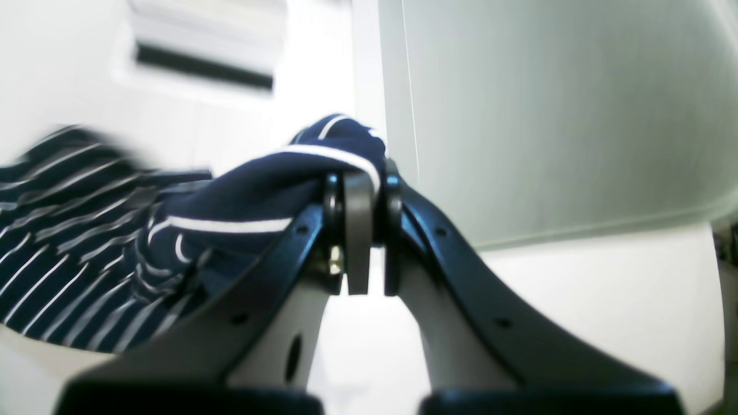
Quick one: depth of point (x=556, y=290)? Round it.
Approx. 26 inches.
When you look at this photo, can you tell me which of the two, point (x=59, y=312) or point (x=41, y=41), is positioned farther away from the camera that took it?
Point (x=41, y=41).
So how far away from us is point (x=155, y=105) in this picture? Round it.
Approx. 18 inches.
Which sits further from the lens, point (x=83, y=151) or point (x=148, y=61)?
Point (x=148, y=61).
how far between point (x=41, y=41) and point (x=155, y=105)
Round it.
Approx. 6 inches.
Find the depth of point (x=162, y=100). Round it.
Approx. 18 inches.
